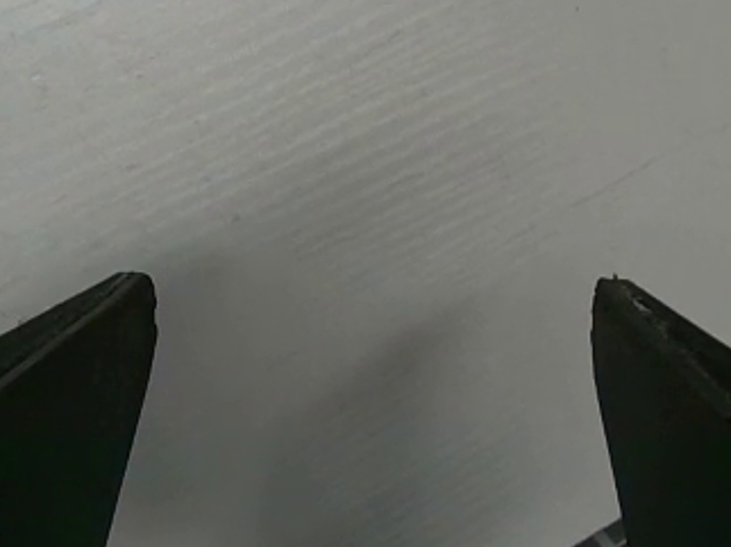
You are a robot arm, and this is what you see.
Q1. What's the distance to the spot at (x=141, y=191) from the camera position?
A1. 0.213 meters

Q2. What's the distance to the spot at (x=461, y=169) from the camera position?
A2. 0.228 meters

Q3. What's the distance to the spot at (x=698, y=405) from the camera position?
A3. 0.094 meters

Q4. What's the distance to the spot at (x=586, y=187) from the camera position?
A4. 0.237 meters

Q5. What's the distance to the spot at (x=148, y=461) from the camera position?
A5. 0.231 meters

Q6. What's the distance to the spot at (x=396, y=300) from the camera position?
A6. 0.234 meters

